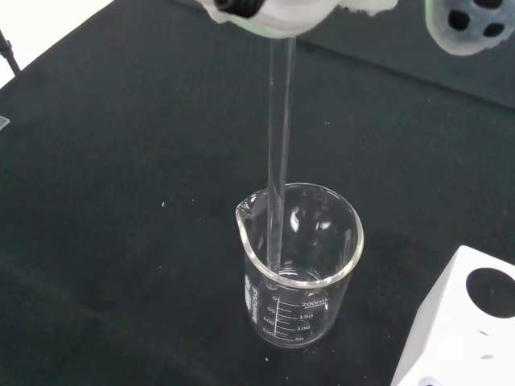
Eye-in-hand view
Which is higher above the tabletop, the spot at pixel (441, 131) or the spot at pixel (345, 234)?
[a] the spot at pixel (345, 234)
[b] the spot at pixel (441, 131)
[a] the spot at pixel (345, 234)

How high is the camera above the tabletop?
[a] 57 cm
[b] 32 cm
[b] 32 cm

